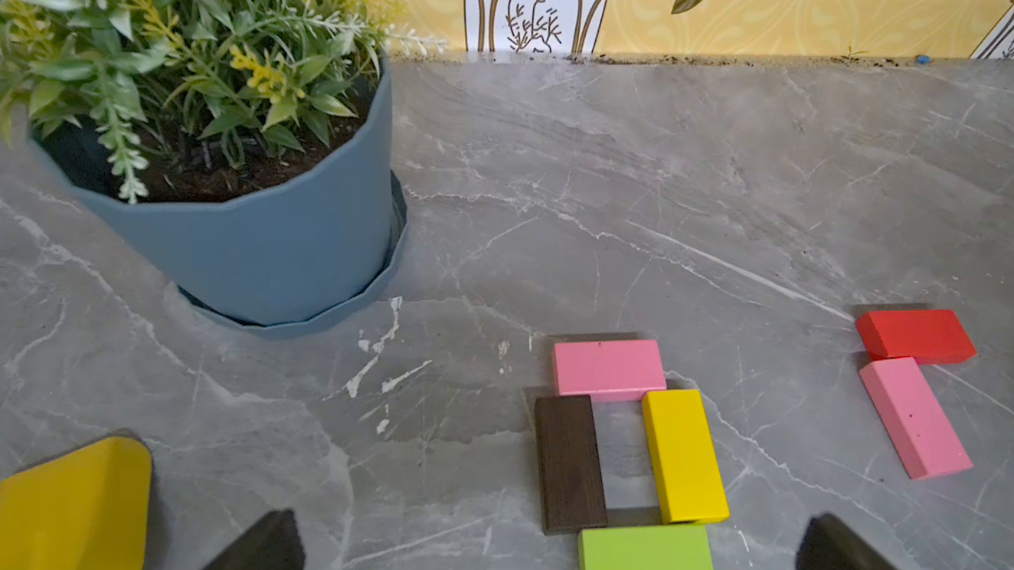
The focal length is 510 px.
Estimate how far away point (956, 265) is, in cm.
37.1
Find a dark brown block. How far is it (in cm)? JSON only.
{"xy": [574, 506], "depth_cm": 24.3}
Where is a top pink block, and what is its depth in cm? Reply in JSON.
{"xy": [610, 371], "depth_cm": 28.2}
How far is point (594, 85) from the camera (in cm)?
44.5
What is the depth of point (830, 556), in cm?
8.6
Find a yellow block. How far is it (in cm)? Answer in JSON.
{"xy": [681, 445], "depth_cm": 26.2}
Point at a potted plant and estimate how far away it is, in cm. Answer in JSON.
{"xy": [155, 11], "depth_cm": 15.7}
